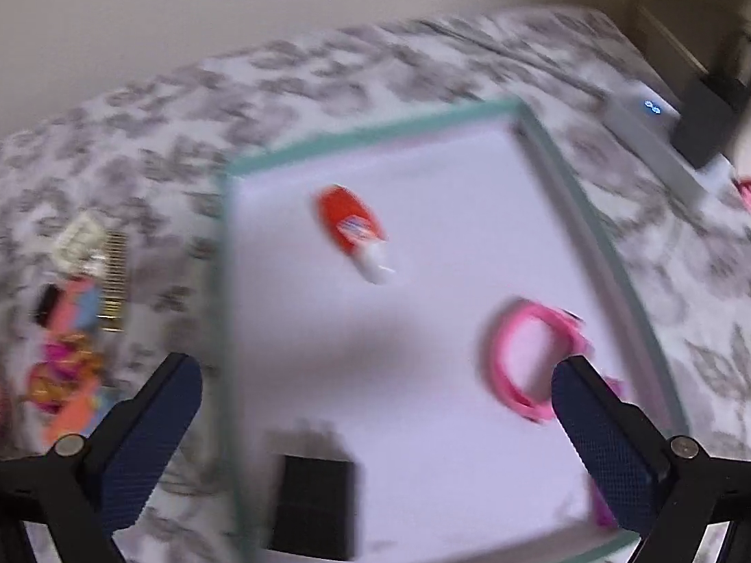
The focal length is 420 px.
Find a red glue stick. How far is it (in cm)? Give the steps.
Position in the image: (351, 223)
Opposite edges: (338, 248), (376, 217)
Size in pixels = sqrt((376 - 338)^2 + (248 - 217)^2) = 49 px
True size: about 3.0 cm
Depth = focal length * true size / size in pixels = 420 * 3.0 / 49 = 25.7 cm
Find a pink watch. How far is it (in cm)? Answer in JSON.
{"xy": [533, 359], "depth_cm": 21.6}
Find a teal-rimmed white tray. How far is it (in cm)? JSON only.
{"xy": [366, 133], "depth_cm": 30.1}
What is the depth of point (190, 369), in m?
0.100
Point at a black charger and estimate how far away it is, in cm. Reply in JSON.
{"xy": [315, 502], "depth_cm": 16.6}
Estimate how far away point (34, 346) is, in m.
0.266
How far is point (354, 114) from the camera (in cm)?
35.3
